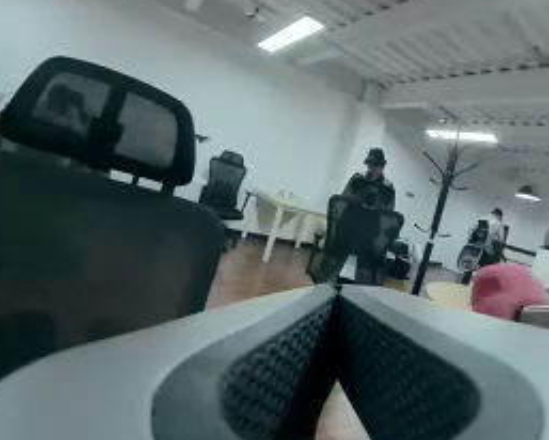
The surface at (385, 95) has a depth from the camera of 4.56 meters.
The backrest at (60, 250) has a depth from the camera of 0.51 meters.
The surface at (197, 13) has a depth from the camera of 3.47 meters.
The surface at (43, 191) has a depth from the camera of 0.49 meters.
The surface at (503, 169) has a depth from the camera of 4.65 meters.
